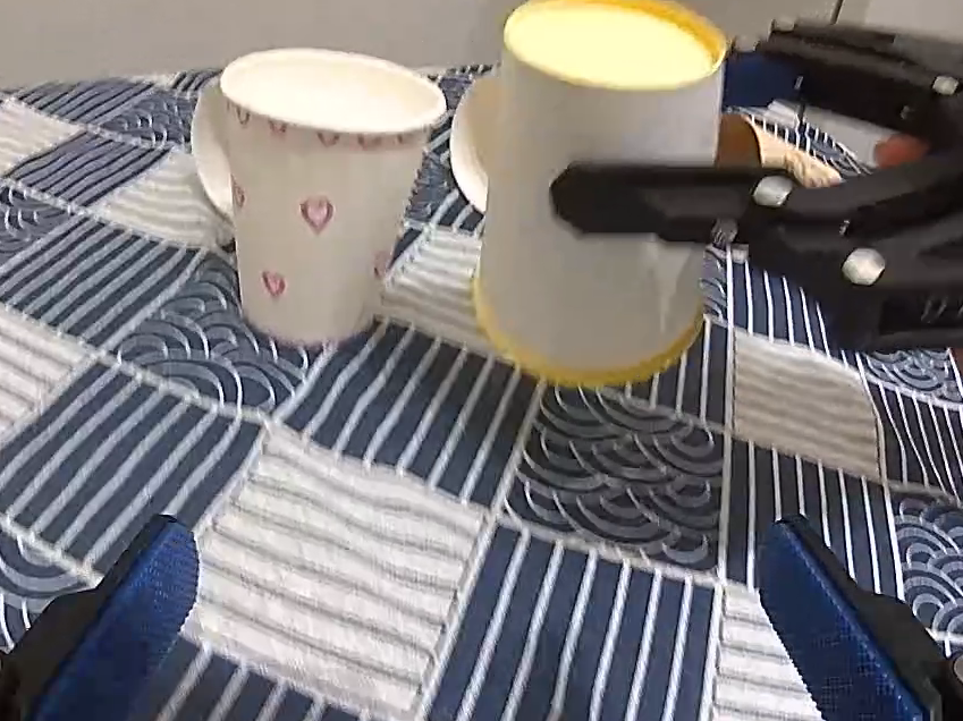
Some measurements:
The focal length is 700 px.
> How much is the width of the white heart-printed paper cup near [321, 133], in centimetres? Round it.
6
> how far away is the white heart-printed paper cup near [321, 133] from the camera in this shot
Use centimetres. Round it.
19
